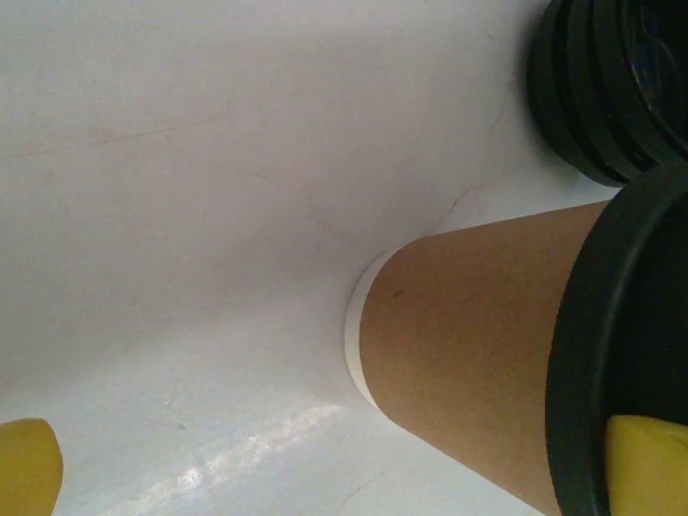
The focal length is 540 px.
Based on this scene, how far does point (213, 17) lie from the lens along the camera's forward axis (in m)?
0.147

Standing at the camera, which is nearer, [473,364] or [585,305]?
[585,305]

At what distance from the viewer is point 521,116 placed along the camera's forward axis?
0.733ft

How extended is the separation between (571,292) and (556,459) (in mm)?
29

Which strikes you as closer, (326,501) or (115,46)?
(115,46)

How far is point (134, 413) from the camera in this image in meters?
0.136

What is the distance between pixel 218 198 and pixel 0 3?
0.068m

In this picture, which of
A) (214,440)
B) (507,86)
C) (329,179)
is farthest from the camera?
(507,86)

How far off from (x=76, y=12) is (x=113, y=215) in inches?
1.99

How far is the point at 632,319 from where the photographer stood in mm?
92

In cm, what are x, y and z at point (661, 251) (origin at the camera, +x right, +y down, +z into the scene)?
(5.6, -0.1, 9.6)

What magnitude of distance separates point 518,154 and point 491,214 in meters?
0.030

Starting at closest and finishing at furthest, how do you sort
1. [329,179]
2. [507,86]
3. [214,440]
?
[214,440]
[329,179]
[507,86]

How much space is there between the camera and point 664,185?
0.342 feet

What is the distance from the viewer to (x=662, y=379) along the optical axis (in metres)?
0.087

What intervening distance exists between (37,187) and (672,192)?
0.135 m

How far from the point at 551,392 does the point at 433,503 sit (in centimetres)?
12.2

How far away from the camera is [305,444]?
16.6 cm

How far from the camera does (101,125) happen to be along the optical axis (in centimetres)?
13.0

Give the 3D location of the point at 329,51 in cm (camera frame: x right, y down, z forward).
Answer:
(-0.5, -6.6, 16.9)

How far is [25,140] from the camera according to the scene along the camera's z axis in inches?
4.75

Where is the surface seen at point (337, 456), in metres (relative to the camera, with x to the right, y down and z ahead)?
(-0.002, 0.064, 0.173)
